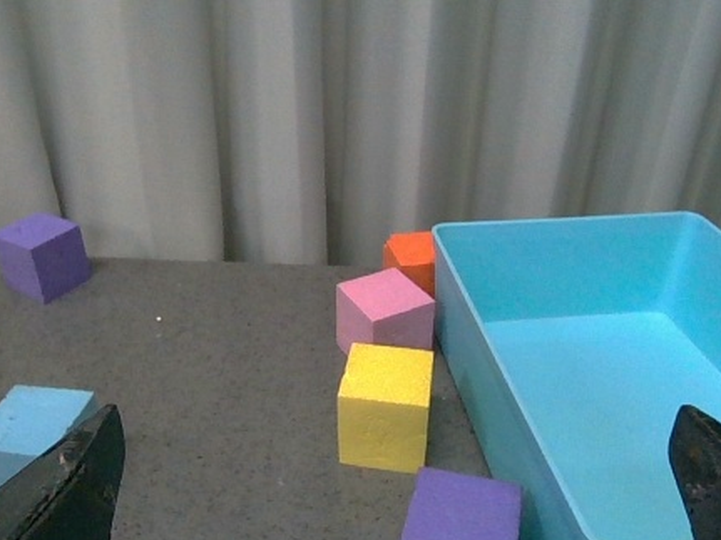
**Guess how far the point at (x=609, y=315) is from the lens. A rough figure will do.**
About 63 centimeters.

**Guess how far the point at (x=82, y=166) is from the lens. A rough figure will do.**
About 67 centimeters.

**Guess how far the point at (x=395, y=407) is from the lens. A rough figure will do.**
About 42 centimeters.

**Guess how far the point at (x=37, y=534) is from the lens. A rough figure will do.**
About 7 centimeters.

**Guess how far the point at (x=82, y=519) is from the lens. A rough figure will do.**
About 8 centimeters.

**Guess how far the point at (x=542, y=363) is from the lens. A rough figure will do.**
About 56 centimeters.

